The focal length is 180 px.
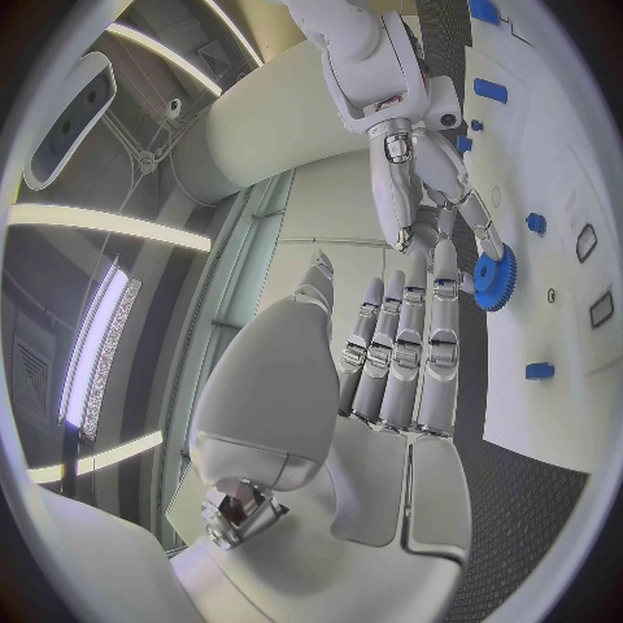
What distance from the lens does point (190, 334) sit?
1.729 meters

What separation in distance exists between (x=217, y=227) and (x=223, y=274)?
0.463 m

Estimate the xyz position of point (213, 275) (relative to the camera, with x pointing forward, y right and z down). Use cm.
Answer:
(188.3, -120.2, -35.6)

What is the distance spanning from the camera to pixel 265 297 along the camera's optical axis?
1.371m

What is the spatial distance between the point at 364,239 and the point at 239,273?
1.508 meters

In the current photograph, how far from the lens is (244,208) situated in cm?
197.4

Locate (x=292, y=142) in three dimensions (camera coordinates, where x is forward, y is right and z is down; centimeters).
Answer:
(112.8, -17.0, -106.9)

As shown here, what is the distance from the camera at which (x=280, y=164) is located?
1.308 m

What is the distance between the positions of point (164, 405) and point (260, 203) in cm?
226.3

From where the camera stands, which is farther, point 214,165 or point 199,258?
point 199,258

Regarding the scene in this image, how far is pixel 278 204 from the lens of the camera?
2.010 meters

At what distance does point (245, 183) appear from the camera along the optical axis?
4.956 ft

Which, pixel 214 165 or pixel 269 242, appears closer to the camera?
pixel 214 165

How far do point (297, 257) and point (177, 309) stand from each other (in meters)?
1.541

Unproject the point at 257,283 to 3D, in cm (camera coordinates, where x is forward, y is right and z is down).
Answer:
(185.5, -62.1, -25.9)

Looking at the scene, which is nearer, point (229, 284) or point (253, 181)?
point (253, 181)

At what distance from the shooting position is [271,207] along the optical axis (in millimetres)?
2039

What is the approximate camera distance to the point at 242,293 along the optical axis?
1922 millimetres

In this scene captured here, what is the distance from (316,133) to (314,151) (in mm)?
133

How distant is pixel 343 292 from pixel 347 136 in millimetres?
939

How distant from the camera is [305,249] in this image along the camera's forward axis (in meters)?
1.343
